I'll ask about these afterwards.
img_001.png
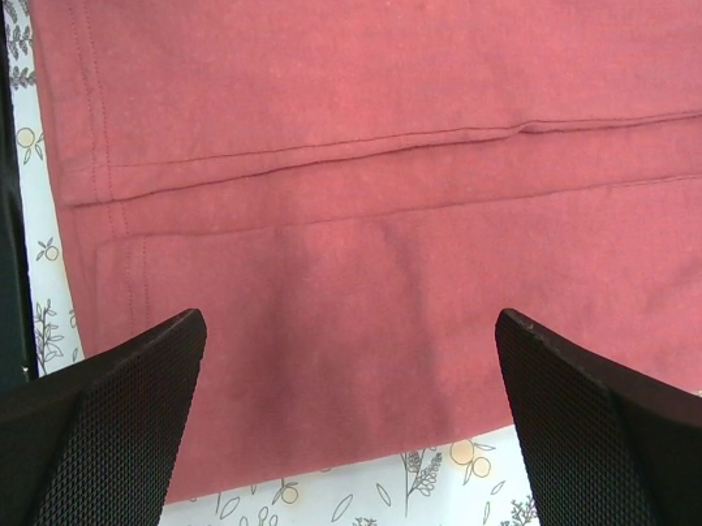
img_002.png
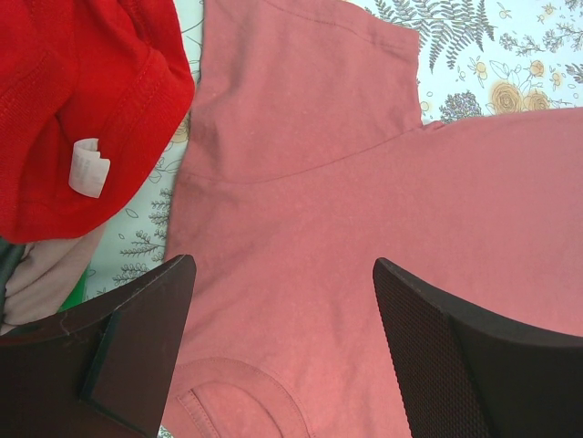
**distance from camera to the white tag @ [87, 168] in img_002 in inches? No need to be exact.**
6

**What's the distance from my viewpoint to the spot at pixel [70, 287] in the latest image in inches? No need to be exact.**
7

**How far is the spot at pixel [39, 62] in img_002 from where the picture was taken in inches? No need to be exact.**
5

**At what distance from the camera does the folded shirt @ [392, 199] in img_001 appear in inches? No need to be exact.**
9

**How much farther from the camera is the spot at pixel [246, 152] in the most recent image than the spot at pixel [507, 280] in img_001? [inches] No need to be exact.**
2

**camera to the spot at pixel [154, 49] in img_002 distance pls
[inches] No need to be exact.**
7

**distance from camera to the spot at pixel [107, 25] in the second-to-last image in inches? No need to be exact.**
9

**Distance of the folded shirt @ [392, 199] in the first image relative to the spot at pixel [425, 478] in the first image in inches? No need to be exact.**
5

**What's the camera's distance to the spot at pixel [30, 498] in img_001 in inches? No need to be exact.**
3

